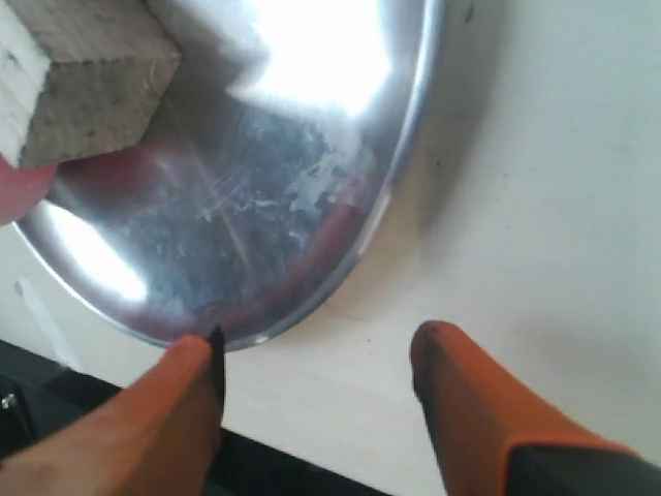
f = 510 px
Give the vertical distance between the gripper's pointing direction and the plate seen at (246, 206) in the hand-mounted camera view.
up: 0.7 in
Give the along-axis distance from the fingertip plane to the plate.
2.7 in
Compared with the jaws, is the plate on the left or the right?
left
